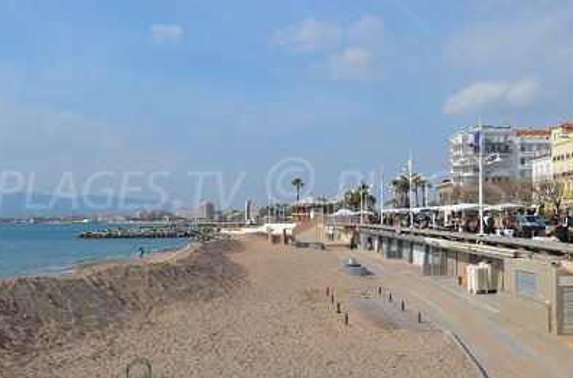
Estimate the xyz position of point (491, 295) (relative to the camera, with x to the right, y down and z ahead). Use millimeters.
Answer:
(6806, 3525, 22959)

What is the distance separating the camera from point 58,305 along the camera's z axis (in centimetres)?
2173

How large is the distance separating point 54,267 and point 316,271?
2597cm

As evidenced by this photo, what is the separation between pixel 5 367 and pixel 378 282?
1892cm

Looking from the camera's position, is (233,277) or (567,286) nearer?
(567,286)

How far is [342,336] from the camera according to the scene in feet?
57.1

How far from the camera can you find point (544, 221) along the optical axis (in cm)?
4704

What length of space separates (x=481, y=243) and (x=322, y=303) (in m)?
6.46

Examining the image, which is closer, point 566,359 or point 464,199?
point 566,359

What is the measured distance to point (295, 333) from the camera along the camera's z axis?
18.3 meters

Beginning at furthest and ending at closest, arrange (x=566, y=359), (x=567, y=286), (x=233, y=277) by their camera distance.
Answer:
(x=233, y=277) > (x=567, y=286) > (x=566, y=359)

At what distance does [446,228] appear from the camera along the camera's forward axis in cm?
4388

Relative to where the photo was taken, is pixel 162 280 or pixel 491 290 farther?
pixel 162 280

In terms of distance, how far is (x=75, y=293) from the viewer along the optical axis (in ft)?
77.6

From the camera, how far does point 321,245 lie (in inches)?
2390

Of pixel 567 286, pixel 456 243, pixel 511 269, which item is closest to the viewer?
pixel 567 286

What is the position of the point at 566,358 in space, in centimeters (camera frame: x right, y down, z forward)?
(541, 328, 1322)

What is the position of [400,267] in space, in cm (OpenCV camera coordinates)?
(623, 430, 3813)

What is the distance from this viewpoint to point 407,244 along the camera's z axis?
4288 centimetres

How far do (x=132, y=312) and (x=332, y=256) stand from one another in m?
28.3

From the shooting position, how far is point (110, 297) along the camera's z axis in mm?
24883

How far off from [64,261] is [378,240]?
28476 millimetres

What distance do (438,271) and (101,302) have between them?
15.4 meters
